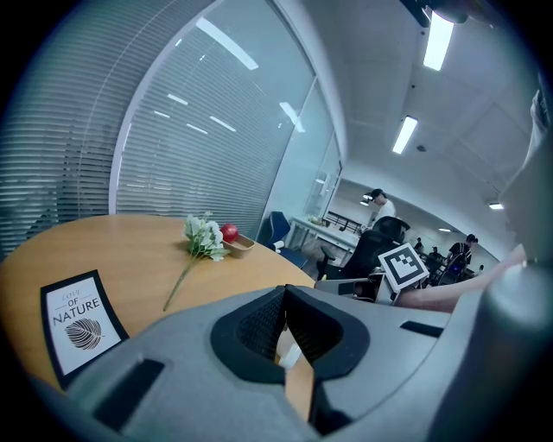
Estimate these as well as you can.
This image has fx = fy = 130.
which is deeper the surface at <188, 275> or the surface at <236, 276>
the surface at <236, 276>
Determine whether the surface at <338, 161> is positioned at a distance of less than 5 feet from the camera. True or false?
false
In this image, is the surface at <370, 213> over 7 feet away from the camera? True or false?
true
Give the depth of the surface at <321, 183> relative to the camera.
8 feet
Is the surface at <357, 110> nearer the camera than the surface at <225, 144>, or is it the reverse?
the surface at <225, 144>
